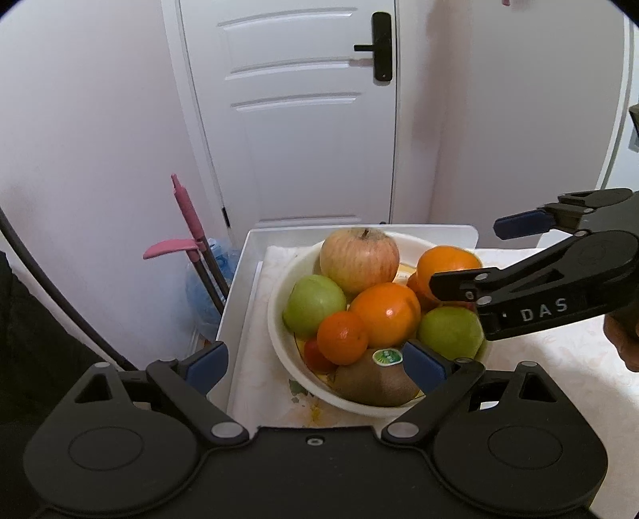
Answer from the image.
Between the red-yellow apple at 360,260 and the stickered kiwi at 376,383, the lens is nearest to the stickered kiwi.
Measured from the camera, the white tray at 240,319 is 264 millimeters away.
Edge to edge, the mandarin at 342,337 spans 36 millimeters.
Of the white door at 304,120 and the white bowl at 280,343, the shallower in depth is the white bowl.
